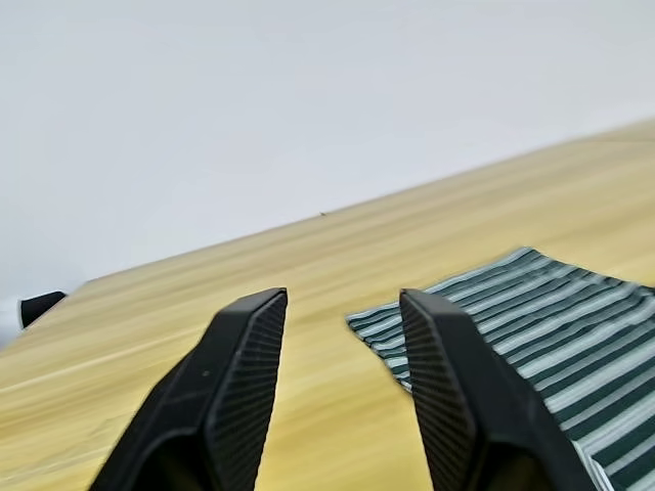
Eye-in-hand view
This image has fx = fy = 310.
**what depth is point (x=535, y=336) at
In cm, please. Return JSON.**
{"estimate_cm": 30.5}

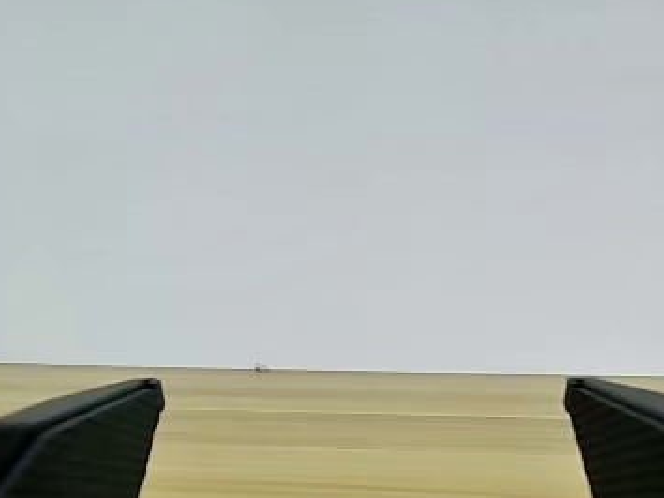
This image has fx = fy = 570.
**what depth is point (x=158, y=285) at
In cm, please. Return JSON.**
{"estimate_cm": 77.3}

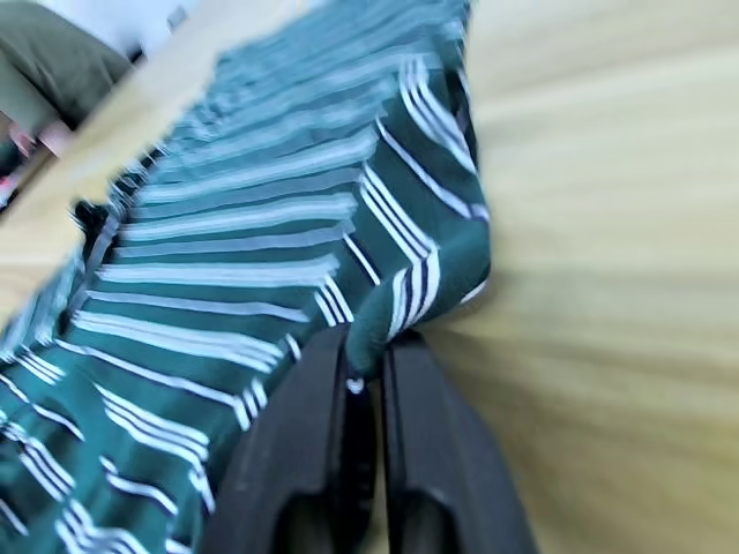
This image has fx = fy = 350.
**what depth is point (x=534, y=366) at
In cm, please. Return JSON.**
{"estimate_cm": 8.9}

